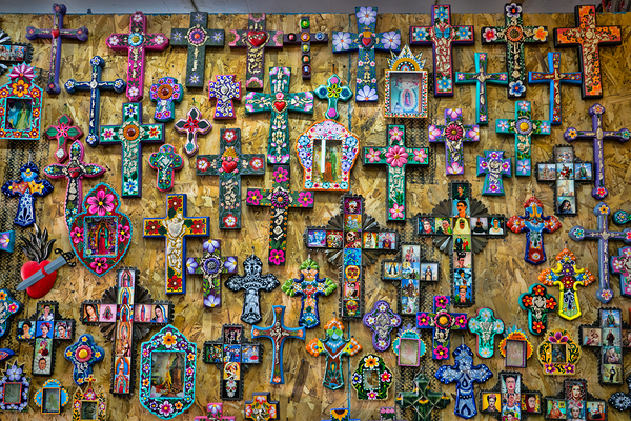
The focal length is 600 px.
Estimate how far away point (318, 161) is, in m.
1.858
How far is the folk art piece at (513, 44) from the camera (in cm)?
184.0
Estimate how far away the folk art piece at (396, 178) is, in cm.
187.5
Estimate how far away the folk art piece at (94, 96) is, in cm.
190.1
